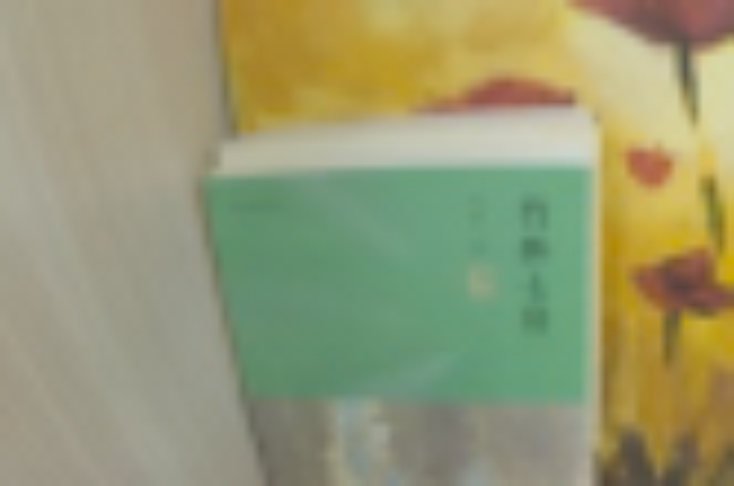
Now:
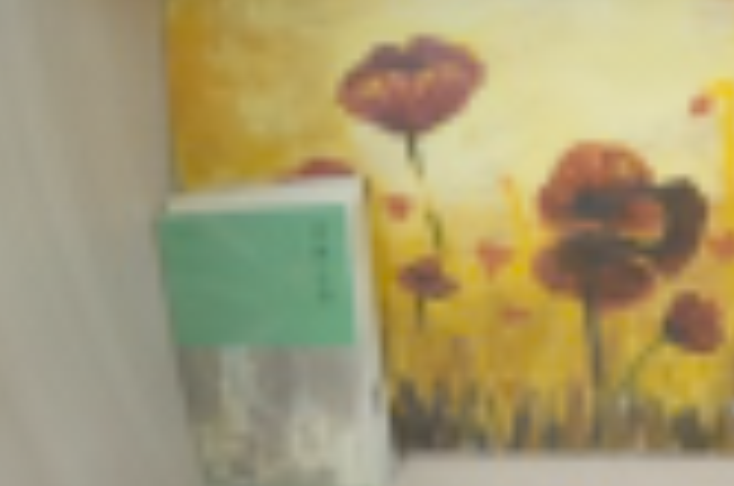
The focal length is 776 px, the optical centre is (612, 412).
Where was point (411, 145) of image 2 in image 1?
[684, 67]
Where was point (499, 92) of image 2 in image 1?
out of view
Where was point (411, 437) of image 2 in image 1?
out of view
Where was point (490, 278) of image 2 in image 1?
out of view
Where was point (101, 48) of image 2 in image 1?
out of view
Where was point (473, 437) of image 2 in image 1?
out of view
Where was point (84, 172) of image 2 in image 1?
[68, 107]
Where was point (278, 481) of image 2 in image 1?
out of view
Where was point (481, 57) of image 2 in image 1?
out of view
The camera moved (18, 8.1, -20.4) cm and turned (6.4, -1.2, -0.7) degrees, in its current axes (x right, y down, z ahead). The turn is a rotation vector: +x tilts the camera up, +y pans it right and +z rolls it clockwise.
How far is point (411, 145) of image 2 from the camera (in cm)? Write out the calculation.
Match in image 1: (684, 67)
Lens distortion: too large to triangulate
Estimated depth ≈ 51.4 cm
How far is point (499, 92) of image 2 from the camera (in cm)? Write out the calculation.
Match in image 1: out of view, so can't triangulate
Estimated depth ≈ 49.4 cm
